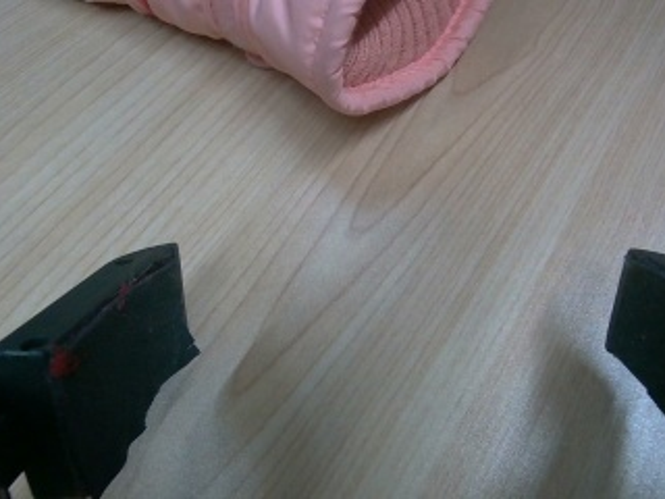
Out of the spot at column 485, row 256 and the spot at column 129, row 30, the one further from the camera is the spot at column 129, row 30.
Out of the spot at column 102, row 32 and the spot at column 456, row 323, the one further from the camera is the spot at column 102, row 32.
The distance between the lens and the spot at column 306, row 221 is 12.7 centimeters.
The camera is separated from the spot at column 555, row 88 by 13.8 centimeters.
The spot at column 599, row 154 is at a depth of 12.4 centimeters.
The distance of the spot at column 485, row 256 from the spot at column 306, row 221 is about 4.9 centimeters.
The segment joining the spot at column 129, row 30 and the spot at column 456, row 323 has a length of 16.9 centimeters.
